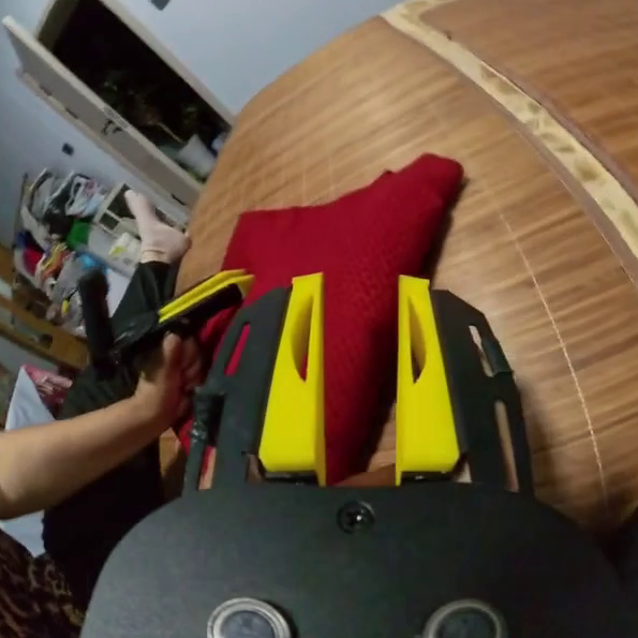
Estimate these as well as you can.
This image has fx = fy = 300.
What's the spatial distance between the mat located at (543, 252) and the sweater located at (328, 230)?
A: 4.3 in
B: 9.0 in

B

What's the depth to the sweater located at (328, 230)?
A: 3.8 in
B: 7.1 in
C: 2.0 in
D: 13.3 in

D

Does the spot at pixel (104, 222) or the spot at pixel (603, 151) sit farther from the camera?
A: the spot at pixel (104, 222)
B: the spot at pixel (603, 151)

A

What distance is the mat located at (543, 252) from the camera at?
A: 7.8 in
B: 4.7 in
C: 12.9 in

A

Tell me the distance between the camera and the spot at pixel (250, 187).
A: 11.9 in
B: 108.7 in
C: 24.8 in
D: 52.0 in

C

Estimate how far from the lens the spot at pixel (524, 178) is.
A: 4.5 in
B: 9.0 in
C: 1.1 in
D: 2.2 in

B

